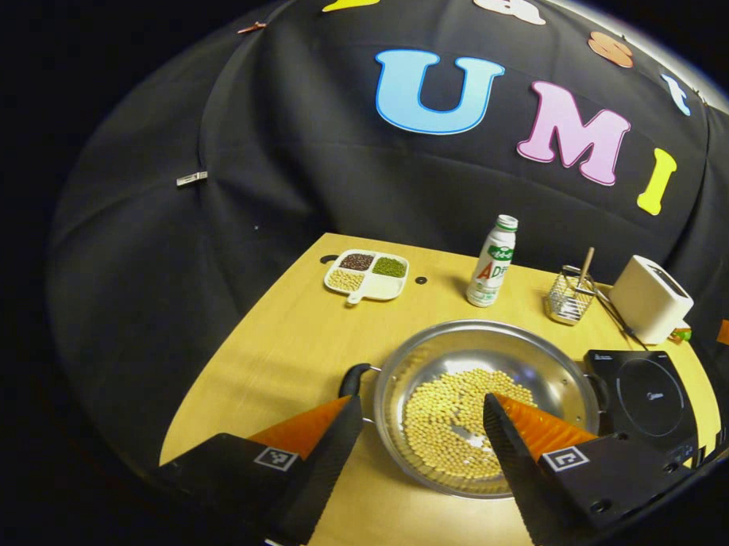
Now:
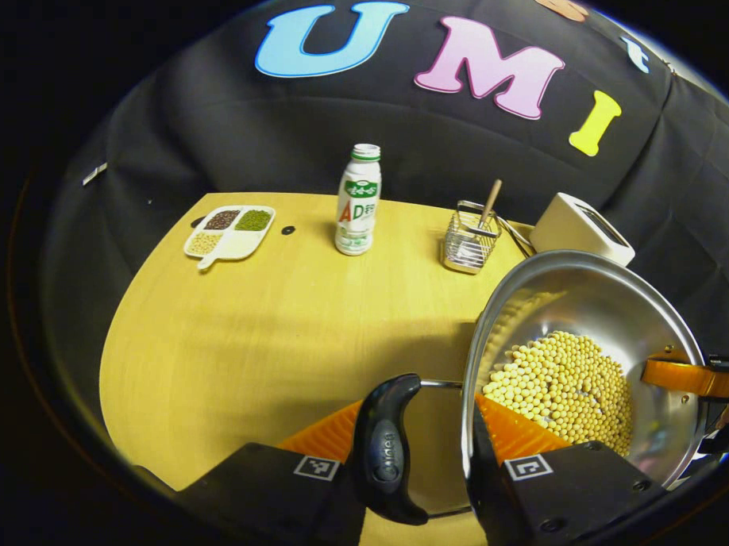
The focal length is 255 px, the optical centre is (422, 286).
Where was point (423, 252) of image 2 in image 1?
[532, 306]
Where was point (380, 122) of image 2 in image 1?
[489, 186]
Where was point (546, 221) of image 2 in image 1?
[623, 281]
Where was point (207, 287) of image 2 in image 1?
[356, 321]
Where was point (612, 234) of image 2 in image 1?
[676, 288]
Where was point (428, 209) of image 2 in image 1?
[533, 272]
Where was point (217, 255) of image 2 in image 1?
[364, 294]
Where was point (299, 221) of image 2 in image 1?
[428, 273]
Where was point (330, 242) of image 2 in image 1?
[461, 294]
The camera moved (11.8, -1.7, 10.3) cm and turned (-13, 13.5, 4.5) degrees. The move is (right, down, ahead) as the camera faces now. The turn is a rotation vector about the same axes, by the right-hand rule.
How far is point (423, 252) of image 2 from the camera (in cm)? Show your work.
Same point in image 1: (532, 306)
Lens distortion: too large to triangulate
Estimated depth ≈ 47.7 cm
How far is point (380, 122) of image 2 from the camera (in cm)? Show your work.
Same point in image 1: (489, 186)
Lens distortion: too large to triangulate
Estimated depth ≈ 50.8 cm
